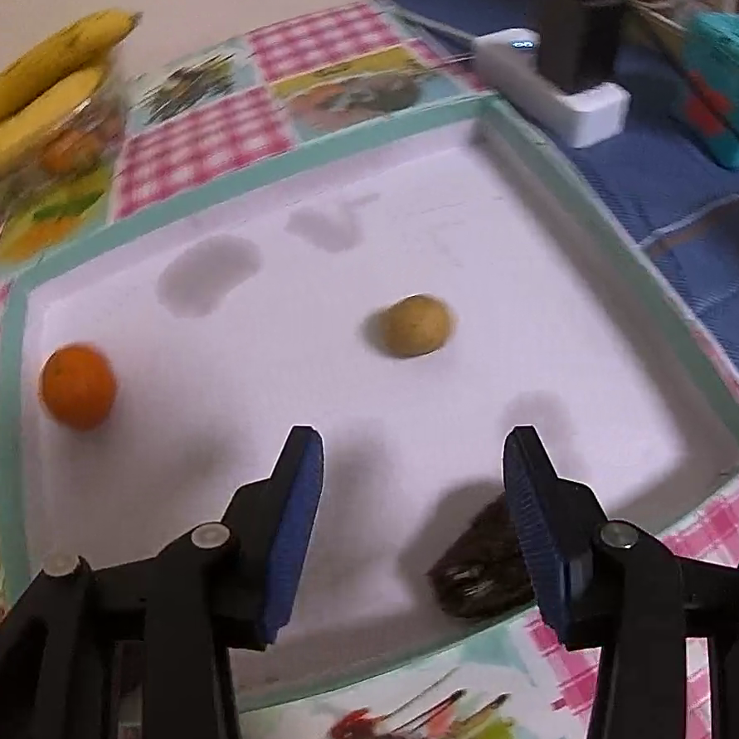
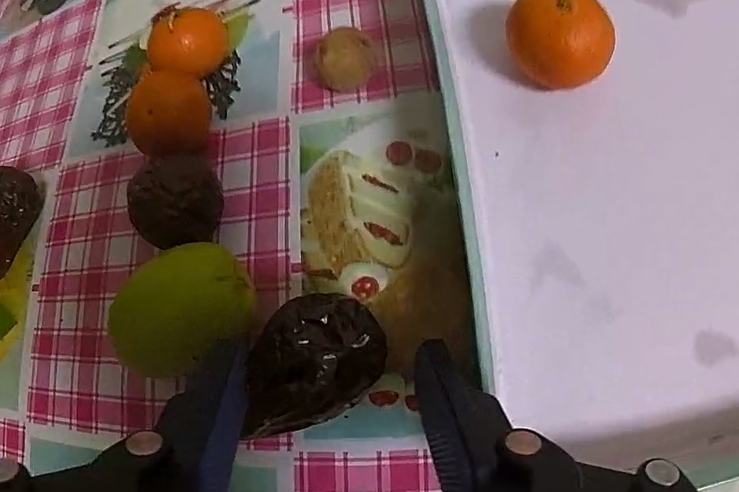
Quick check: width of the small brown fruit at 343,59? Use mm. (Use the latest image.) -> 25
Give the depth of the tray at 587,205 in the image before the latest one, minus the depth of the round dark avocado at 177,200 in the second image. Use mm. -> 66
